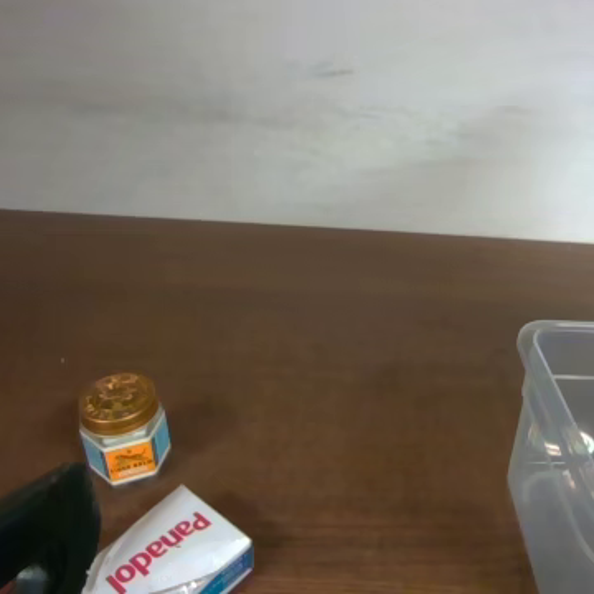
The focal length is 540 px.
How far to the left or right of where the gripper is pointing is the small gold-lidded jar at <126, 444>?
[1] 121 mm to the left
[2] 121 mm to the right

[1]

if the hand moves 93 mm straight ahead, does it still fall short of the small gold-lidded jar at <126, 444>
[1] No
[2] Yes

[2]

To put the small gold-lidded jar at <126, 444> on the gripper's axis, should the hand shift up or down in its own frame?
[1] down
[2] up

[1]

